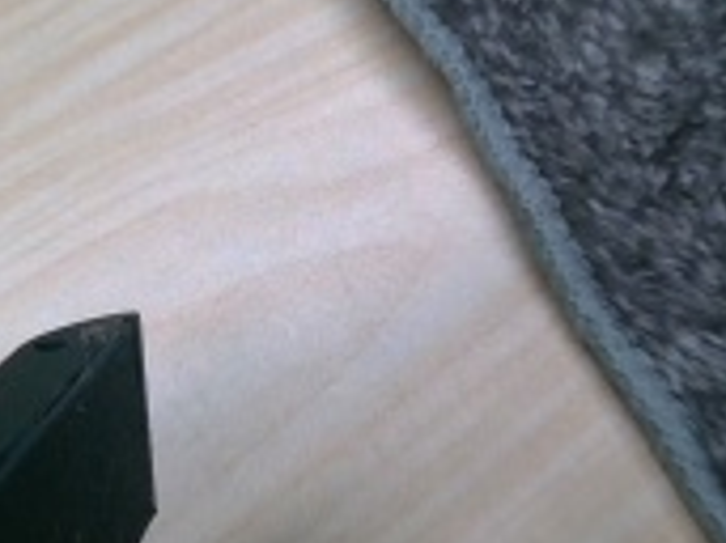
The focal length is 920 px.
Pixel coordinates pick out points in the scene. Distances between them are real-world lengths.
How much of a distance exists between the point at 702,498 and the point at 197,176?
8.8 centimetres

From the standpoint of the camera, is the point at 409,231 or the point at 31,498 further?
the point at 409,231

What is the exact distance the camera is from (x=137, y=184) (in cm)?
14.6

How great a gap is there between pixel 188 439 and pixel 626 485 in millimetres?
60

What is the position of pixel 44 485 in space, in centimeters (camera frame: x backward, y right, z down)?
(-7.4, -2.5, 1.7)

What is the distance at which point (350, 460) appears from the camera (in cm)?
12.5

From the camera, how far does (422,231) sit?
5.53 inches

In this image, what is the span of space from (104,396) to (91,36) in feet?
0.31

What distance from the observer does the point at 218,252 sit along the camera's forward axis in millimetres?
140

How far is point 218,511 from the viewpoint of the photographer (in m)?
0.12

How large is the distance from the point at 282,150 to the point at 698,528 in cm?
8.3

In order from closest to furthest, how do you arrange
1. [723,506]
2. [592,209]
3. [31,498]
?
[31,498], [723,506], [592,209]

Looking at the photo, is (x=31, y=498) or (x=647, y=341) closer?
(x=31, y=498)

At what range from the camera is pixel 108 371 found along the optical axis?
0.281 feet

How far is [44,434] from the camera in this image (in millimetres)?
74

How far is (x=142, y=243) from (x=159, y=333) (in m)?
0.01

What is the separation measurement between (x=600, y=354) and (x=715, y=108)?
0.05 metres

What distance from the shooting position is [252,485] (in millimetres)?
124

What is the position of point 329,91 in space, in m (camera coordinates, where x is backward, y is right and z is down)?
(-0.153, -0.005, -0.029)

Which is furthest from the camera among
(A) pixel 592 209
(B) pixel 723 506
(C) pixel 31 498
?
(A) pixel 592 209

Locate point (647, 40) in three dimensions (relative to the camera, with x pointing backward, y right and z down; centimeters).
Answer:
(-15.4, 4.8, -3.9)

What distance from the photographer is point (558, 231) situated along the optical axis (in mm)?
138
